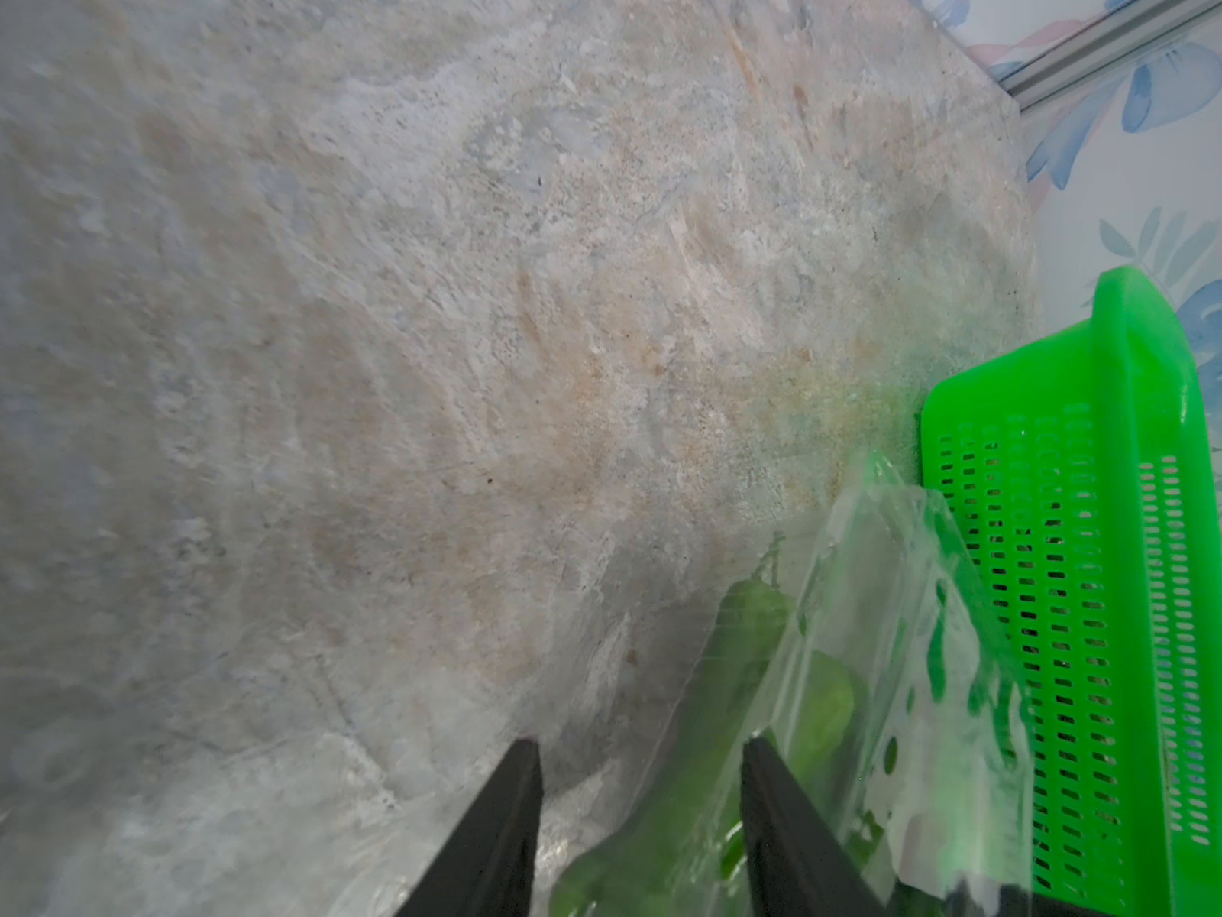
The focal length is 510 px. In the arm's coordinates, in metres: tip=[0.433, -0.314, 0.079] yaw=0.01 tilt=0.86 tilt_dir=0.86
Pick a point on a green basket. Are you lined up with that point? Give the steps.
Green basket: pixel (1068, 469)
Spot straight below the gripper: (508, 684)
Offset right in the image ≈ 0.228 m
Offset up in the image ≈ 0.066 m
Image right, in the arm's axes = (cos(yaw), sin(yaw)) = (cos(0.01), sin(0.01)) = (1.000, 0.010)
Image up, in the arm's axes = (-sin(yaw), cos(yaw)) = (-0.010, 1.000)
Move = offset right × image right + offset up × image up = 0.228 × (1.000, 0.010) + 0.066 × (-0.010, 1.000) = (0.227, 0.068) m
Goal = tip + move = (0.433, -0.314) + (0.227, 0.068) = (0.660, -0.246) m
Length of the move = √(0.227² + 0.068²) = 0.237 m
Lined up (within 0.02 m)? 0.237 ≥ 0.02, so no
